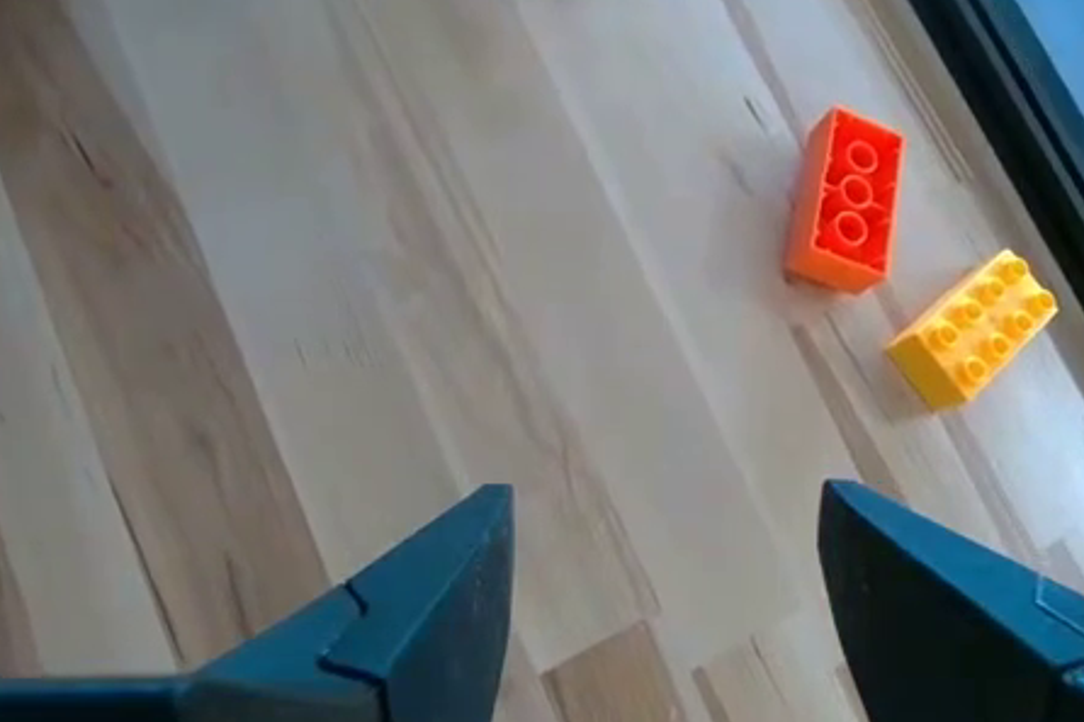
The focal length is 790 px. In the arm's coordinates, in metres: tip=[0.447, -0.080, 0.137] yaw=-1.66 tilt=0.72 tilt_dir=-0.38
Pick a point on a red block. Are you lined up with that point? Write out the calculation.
Red block: at (849, 195)
Spot straight below the gripper: (519, 582)
Offset right in the image ≈ 0.121 m
Offset up in the image ≈ 0.147 m
Image right, in the arm's axes = (cos(yaw), sin(yaw)) = (cos(-1.66), sin(-1.66)) = (-0.089, -0.996)
Image up, in the arm's axes = (-sin(yaw), cos(yaw)) = (0.996, -0.089)
Move = offset right × image right + offset up × image up = 0.121 × (-0.089, -0.996) + 0.147 × (0.996, -0.089) = (0.136, -0.134) m
Goal = tip + move = (0.447, -0.080) + (0.136, -0.134) = (0.583, -0.214) m
Length of the move = √(0.136² + (-0.134)²) = 0.191 m
Lined up (within 0.02 m)? 0.191 ≥ 0.02, so no
